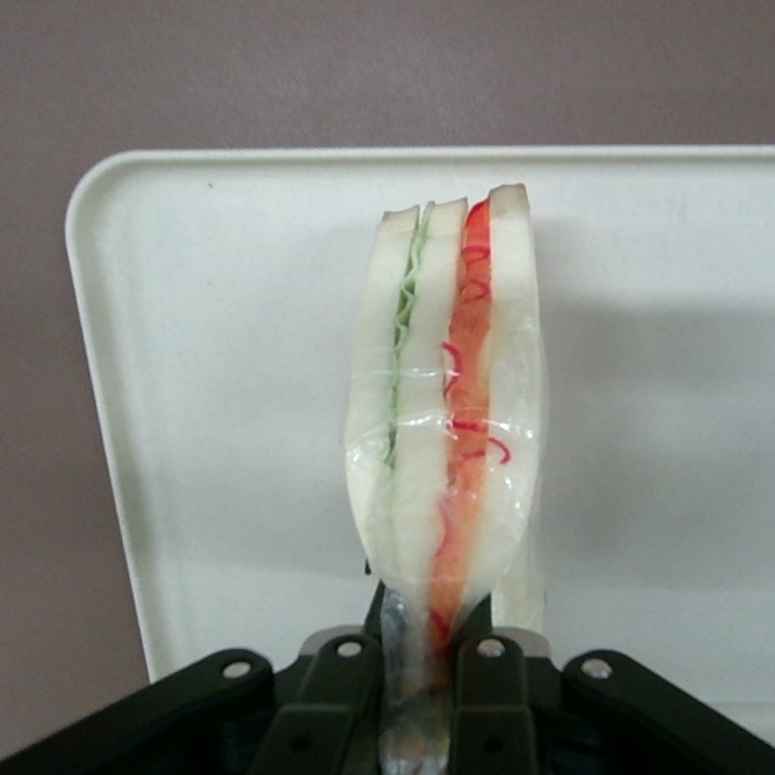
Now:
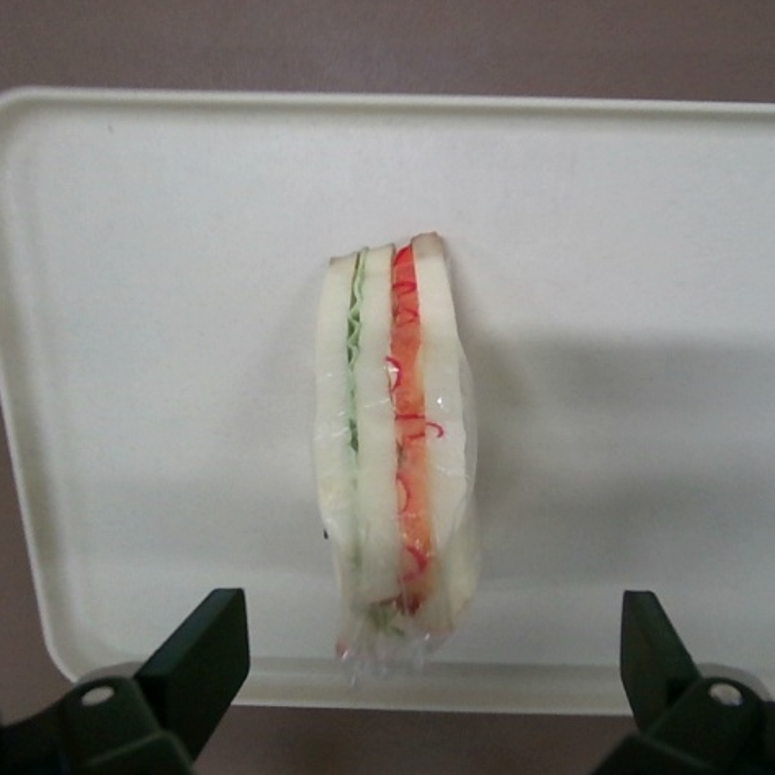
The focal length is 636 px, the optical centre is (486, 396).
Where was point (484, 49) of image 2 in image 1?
[593, 93]
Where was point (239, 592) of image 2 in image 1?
on the gripper
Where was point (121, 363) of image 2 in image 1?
[222, 416]
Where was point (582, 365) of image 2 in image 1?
[688, 408]
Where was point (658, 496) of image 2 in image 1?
[761, 535]
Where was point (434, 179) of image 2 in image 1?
[539, 226]
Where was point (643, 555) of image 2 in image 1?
[744, 593]
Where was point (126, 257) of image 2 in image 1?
[226, 312]
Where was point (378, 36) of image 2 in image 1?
[484, 83]
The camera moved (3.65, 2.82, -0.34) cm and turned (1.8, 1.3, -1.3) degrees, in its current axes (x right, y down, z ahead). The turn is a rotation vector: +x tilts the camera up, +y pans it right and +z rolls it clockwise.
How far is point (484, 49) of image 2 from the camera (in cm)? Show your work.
Match in image 1: (593, 93)
Lens distortion: small
With the camera's turn undone = (593, 93) rotated by (-1.8, -1.3, 1.3) degrees = (583, 120)
Disparity in x = 583 - 484 = 99 px
Pixels from centre = 583 - 486 = 97 px
Depth = (focal length * move right - pixels from centre * move ahead) / disparity = (636 * 3.65 - 97 * (-0.34)) / 99 = (2321.4 - (-32.98)) / 99 = 2354.38 / 99 = 23.8 cm
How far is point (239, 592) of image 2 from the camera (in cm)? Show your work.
Match in image 1: it moves with the camera, so can't triangulate
Depth: about 14.5 cm
